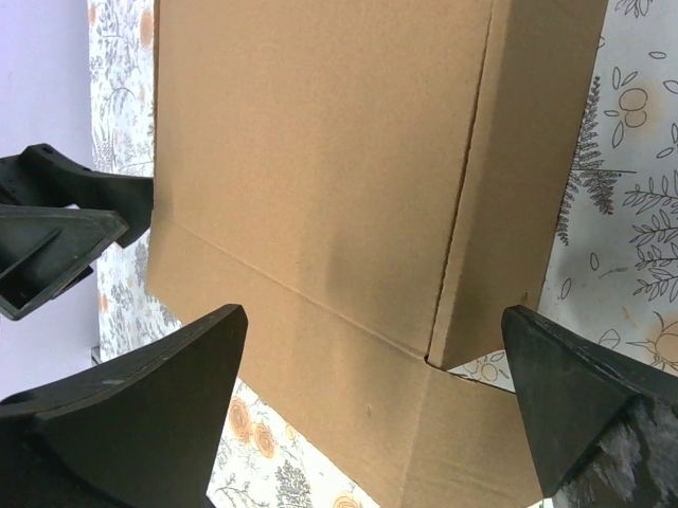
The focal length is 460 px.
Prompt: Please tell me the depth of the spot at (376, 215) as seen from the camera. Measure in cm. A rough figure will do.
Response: about 16 centimeters

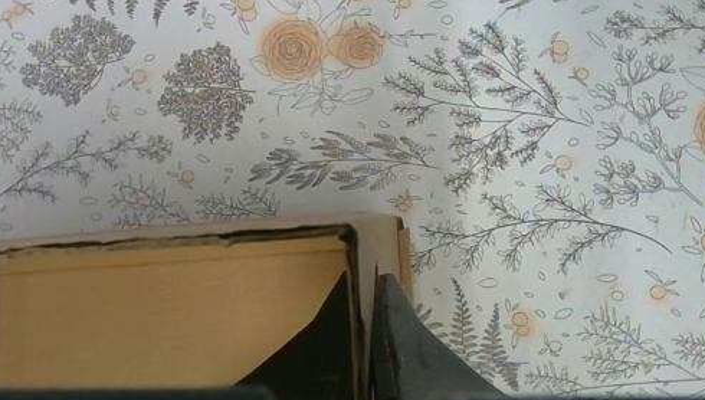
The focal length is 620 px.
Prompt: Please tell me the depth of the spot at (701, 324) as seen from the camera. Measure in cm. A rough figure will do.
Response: about 34 centimeters

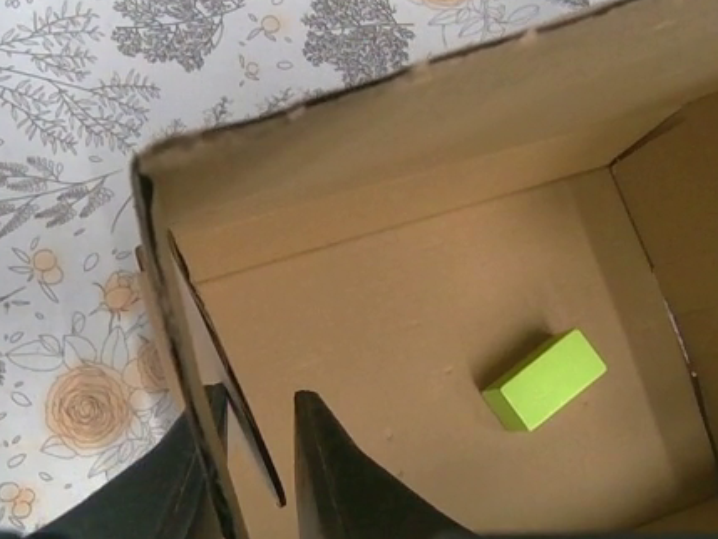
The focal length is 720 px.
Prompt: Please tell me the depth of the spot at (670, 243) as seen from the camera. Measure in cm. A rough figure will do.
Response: about 39 centimeters

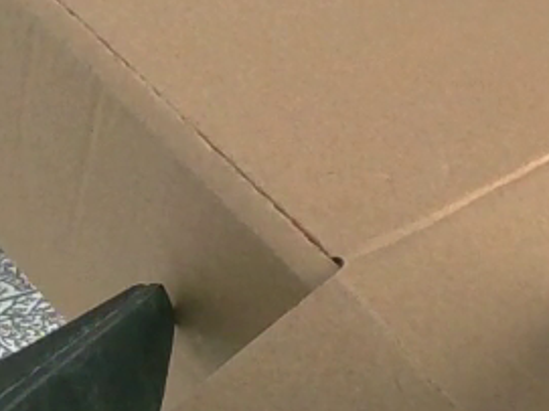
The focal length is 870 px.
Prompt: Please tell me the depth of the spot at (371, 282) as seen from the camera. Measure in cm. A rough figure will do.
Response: about 13 centimeters

